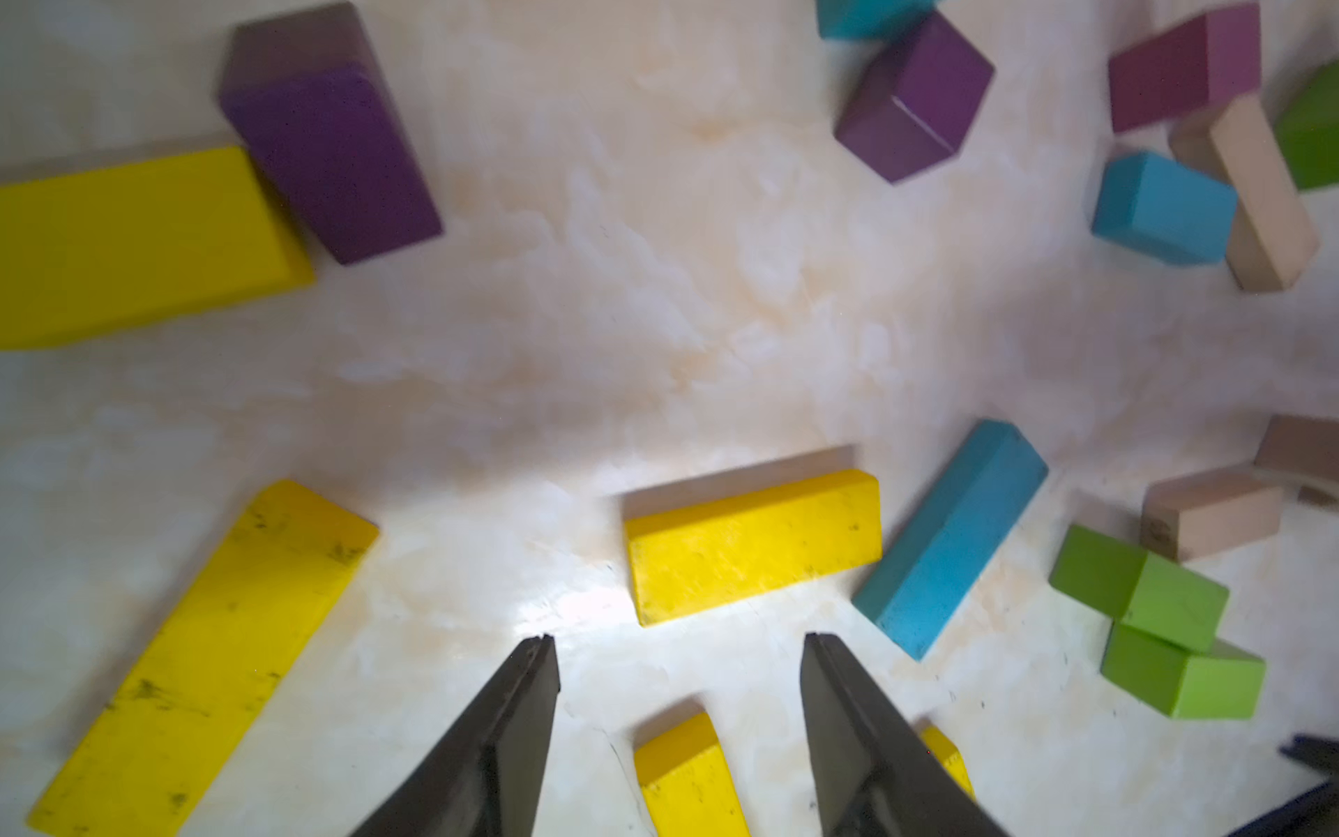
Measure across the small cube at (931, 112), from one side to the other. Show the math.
True span ≈ 3.9 cm
Opposite edges: (872, 63), (964, 140)
Apparent span = sqrt((964 - 872)^2 + (140 - 63)^2) = 120 px
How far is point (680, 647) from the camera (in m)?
0.169
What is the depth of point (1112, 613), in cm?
19.2
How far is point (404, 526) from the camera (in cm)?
14.0
